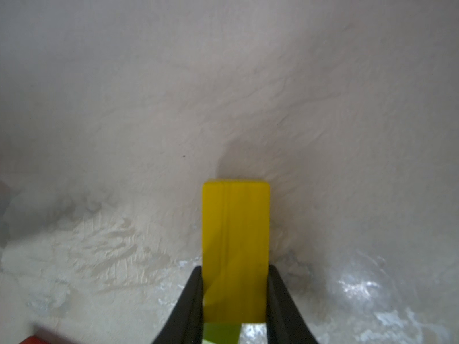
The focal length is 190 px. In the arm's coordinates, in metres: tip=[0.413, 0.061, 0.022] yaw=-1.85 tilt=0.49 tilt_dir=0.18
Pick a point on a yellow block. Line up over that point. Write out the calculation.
Yellow block: at (235, 226)
Where the gripper would land: (238, 280)
Error right in the image ≈ 0.000 m
Error up in the image ≈ 0.028 m
Image right, in the arm's axes = (cos(yaw), sin(yaw)) = (cos(-1.85), sin(-1.85)) = (-0.276, -0.961)
Image up, in the arm's axes = (-sin(yaw), cos(yaw)) = (0.961, -0.276)
Move = error right × image right + error up × image up = 0.000 × (-0.276, -0.961) + 0.028 × (0.961, -0.276) = (0.027, -0.008) m
Goal = tip + move = (0.413, 0.061) + (0.027, -0.008) = (0.440, 0.053) m
Distance to move = √(0.027² + (-0.008)²) = 0.028 m
Lined up before the move (within 0.02 m)? 0.028 ≥ 0.02, so no
